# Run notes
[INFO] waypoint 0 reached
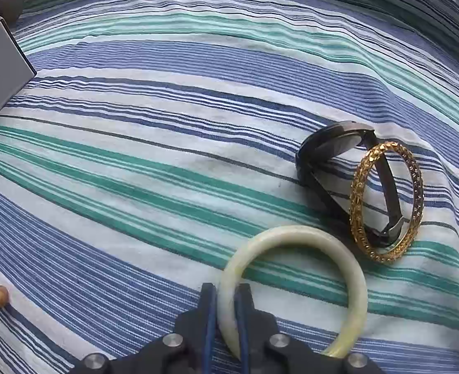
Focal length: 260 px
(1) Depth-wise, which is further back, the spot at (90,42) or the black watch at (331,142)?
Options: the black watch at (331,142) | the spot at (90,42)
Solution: the spot at (90,42)
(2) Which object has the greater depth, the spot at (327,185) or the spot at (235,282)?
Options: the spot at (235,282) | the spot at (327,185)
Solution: the spot at (327,185)
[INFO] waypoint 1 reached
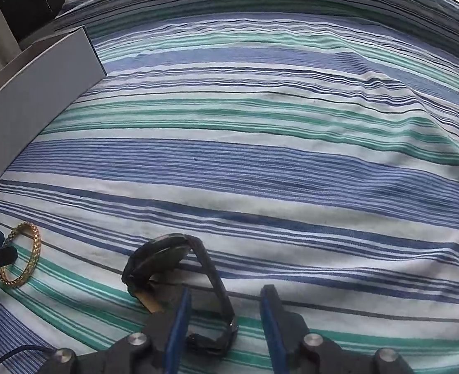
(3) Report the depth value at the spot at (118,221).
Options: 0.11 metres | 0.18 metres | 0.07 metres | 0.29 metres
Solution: 0.18 metres
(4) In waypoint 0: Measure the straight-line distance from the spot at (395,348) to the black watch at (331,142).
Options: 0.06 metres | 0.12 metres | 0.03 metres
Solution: 0.12 metres
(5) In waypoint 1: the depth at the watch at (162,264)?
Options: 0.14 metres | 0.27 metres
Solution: 0.14 metres
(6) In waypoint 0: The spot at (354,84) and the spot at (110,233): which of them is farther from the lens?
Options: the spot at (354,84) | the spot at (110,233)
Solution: the spot at (354,84)
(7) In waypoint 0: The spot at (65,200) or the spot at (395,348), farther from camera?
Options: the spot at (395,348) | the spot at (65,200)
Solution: the spot at (65,200)
